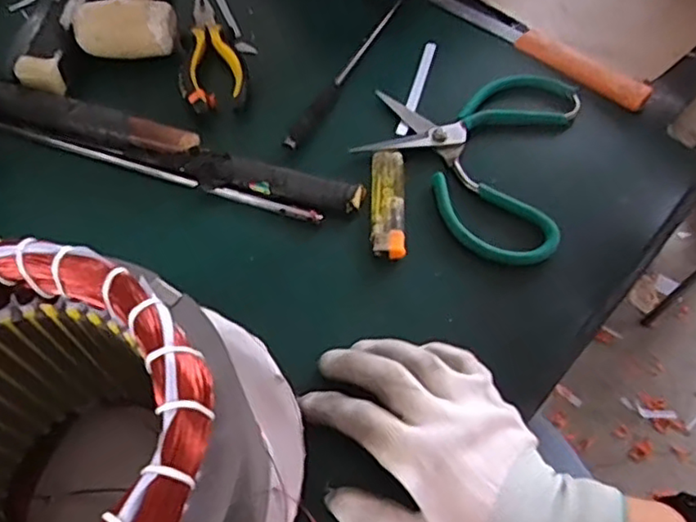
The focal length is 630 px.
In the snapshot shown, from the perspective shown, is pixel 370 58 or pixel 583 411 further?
pixel 583 411

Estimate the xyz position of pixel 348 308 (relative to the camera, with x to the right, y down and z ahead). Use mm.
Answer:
(0, 31, 412)

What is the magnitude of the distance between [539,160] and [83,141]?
34.0 centimetres

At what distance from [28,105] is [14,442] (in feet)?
0.905

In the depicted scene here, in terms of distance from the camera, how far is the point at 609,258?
1.445 ft

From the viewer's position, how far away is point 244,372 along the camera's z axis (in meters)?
0.372

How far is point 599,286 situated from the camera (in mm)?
428

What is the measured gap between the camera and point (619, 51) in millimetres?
564

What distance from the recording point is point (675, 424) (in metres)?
1.181

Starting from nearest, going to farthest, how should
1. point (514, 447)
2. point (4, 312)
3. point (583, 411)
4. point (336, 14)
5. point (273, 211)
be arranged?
point (4, 312) < point (514, 447) < point (273, 211) < point (336, 14) < point (583, 411)

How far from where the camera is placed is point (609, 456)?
45.26 inches

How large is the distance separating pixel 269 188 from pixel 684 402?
1.079 meters

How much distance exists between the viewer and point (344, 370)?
367 mm

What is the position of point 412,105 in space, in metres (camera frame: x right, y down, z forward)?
(0.051, -0.124, 0.505)

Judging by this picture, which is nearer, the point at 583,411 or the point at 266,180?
the point at 266,180

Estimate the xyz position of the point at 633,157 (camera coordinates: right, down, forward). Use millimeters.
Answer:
(220, -80, 486)

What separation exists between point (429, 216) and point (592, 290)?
12.1 cm

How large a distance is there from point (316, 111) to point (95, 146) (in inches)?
6.58

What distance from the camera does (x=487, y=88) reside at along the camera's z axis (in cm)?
50.1

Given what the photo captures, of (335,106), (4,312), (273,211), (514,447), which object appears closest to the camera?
(4,312)

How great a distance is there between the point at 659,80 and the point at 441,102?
0.193 m

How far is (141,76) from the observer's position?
0.536 meters

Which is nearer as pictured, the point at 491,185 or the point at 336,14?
the point at 491,185
